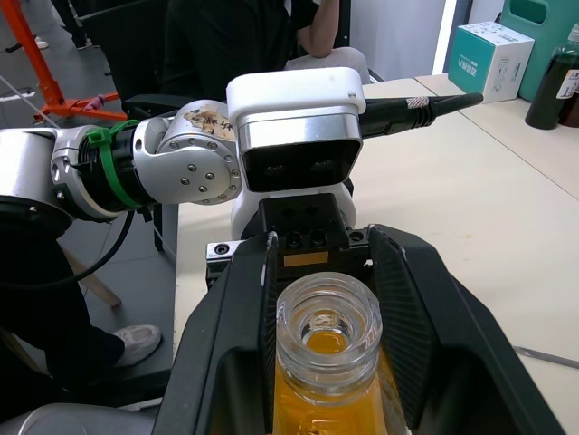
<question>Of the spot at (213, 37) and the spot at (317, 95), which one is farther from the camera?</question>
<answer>the spot at (213, 37)</answer>
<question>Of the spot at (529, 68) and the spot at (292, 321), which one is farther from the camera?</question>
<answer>the spot at (529, 68)</answer>
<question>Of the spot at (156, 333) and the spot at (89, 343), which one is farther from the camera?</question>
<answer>the spot at (156, 333)</answer>
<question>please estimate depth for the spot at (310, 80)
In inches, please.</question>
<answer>4 inches</answer>
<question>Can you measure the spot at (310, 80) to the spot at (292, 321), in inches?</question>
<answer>3 inches</answer>
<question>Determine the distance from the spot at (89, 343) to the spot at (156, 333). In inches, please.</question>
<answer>9 inches</answer>
